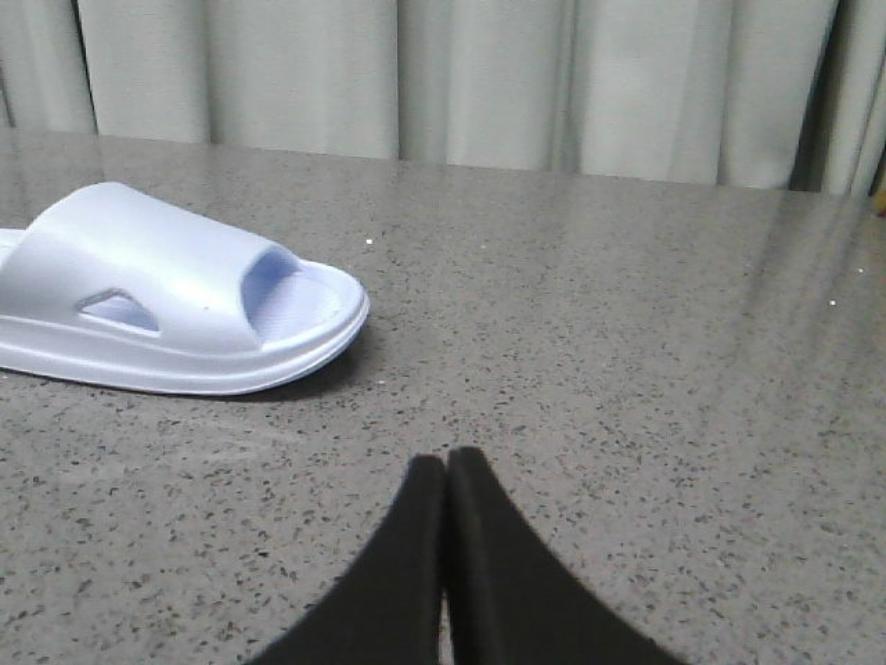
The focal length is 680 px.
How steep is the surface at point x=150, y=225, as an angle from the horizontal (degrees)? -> 18 deg
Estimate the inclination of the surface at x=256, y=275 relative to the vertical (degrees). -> 8 deg
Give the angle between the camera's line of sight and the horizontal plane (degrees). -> 29 deg
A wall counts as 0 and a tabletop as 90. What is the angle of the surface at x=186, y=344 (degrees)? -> 10 deg
